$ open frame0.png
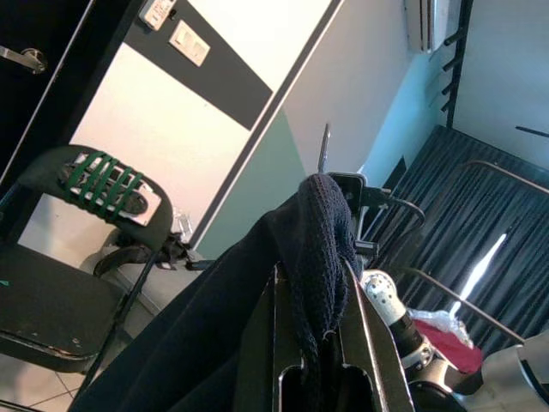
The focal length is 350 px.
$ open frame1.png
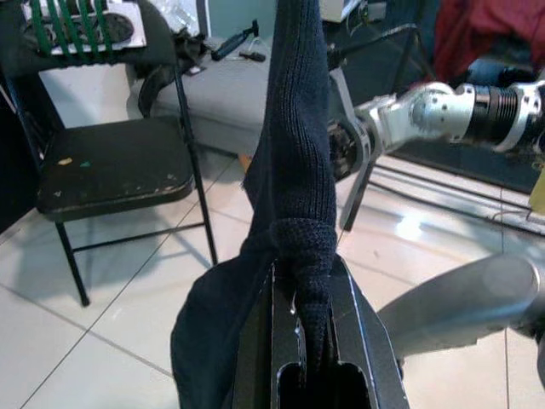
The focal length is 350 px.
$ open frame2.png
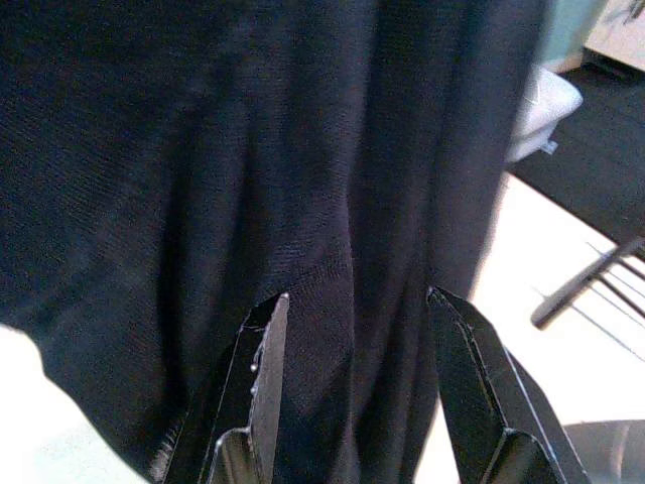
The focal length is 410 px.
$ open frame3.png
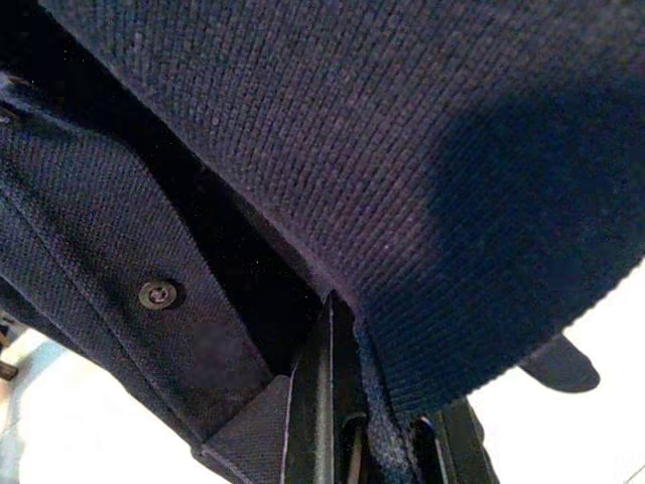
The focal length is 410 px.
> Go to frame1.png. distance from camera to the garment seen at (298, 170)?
I'd estimate 87 mm.
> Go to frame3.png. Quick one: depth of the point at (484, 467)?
Close to 63 mm.
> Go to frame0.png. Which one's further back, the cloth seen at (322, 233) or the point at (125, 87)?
The point at (125, 87) is more distant.
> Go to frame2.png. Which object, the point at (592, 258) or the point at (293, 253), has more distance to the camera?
Probably the point at (592, 258).
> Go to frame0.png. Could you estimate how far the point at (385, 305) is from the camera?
I'd estimate 400 mm.
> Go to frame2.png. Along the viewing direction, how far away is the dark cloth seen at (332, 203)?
I'd estimate 100 mm.
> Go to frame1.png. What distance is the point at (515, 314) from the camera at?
Looks like 377 mm.
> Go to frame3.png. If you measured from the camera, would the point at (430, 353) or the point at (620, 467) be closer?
Should be the point at (430, 353).
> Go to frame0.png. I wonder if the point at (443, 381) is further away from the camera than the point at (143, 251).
no
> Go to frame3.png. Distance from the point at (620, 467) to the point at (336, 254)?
Best guess: 681 mm.
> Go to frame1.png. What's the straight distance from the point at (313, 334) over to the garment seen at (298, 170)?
They're about 39 mm apart.
